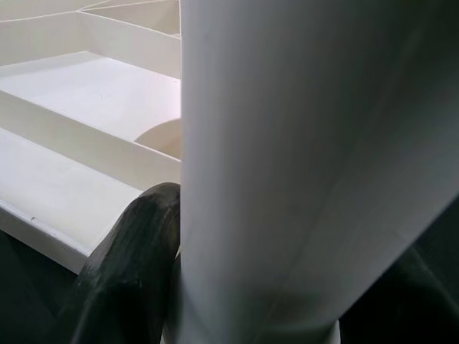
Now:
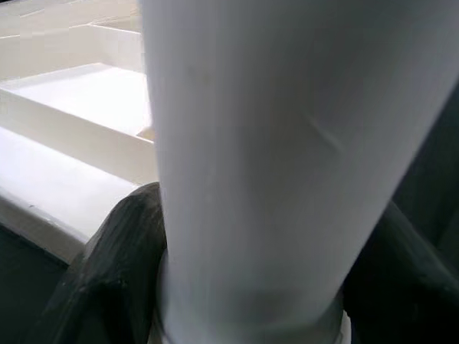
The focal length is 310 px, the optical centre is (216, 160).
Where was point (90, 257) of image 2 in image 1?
on the gripper
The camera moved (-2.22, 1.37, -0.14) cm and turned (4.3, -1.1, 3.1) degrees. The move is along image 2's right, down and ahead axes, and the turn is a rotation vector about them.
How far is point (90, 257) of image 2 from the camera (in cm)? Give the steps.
In image 1: it moves with the camera, so can't triangulate
Depth by eye ≈ 5.8 cm
